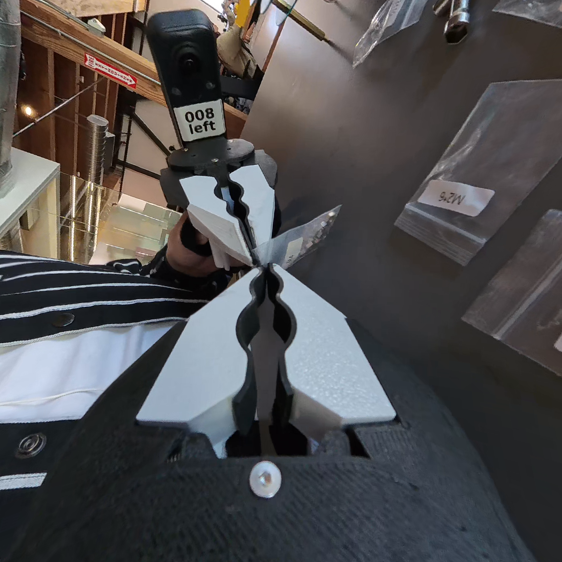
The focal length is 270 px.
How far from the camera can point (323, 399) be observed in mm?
68

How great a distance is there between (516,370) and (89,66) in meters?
3.846

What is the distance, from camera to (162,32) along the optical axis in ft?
0.574

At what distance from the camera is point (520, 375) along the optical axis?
0.081 meters

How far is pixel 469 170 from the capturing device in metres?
0.112

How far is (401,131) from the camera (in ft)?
0.497

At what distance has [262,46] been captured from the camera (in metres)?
2.112

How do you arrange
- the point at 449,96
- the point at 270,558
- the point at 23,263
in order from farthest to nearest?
the point at 23,263 → the point at 449,96 → the point at 270,558

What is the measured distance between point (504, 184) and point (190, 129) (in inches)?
8.90

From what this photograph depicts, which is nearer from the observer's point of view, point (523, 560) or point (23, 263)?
point (523, 560)

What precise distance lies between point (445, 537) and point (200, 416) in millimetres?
50

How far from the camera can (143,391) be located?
0.223 feet

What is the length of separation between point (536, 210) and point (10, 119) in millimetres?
3590

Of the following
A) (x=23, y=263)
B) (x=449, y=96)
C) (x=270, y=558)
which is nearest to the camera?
(x=270, y=558)

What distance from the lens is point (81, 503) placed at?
47mm

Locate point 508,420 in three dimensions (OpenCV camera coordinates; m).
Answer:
(0.065, 0.041, 0.080)

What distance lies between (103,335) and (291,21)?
1.630ft

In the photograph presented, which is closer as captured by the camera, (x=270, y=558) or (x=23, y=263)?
(x=270, y=558)

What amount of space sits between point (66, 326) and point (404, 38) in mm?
319

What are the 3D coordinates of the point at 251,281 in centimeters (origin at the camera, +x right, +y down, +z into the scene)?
(-1.4, 0.1, 11.7)

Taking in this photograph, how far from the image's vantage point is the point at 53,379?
0.187 m

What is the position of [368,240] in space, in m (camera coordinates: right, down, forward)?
(0.047, -0.021, 0.150)
